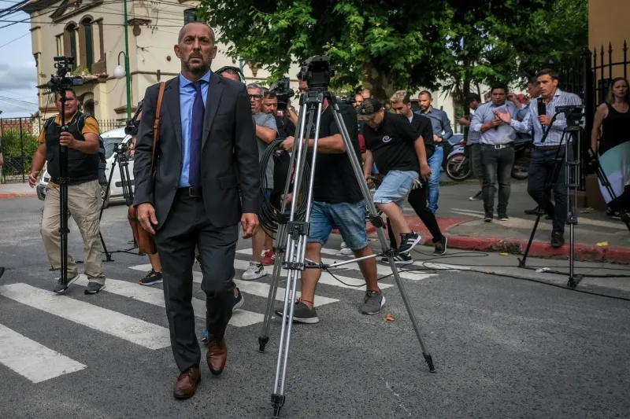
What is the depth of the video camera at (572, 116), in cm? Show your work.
Opposite edges: (557, 113), (584, 113)
True size: about 26.2 cm
Size in the image = 584 - 557 = 27 px
Focal length: about 690 px
Depth = focal length * true size / size in the image = 690 * 26.2 / 27 = 669.6 cm
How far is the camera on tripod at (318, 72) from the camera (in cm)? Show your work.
Opposite edges: (316, 55), (316, 89)
True size: about 20.8 cm
Size in the image = 89 - 55 = 34 px
Depth = focal length * true size / size in the image = 690 * 20.8 / 34 = 422.1 cm
